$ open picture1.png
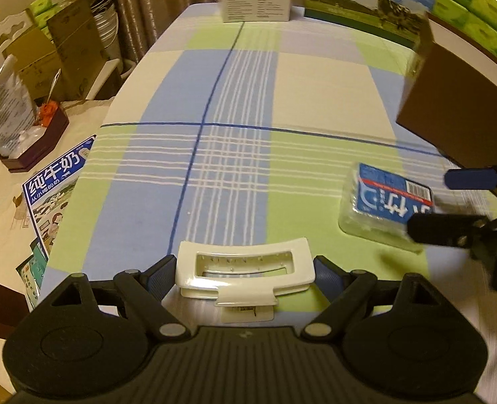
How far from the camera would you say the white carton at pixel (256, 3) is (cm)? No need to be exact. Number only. 35
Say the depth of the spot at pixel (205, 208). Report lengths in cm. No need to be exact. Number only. 20
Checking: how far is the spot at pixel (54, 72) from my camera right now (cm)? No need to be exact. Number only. 60
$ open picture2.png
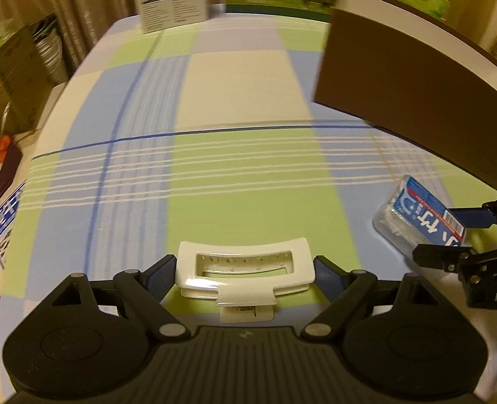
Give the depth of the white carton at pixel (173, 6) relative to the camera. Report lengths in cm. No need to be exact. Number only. 34
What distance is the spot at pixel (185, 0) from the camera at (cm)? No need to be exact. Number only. 33
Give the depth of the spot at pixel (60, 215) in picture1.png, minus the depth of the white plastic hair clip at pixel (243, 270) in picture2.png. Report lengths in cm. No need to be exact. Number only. 20
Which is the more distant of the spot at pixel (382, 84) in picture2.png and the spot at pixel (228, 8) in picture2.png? spot at pixel (228, 8) in picture2.png
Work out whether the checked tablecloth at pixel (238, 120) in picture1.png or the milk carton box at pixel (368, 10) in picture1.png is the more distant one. milk carton box
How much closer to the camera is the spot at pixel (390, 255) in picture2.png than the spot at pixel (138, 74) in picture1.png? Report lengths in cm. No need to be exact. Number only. 12
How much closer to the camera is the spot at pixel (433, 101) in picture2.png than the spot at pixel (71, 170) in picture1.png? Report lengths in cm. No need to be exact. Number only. 23
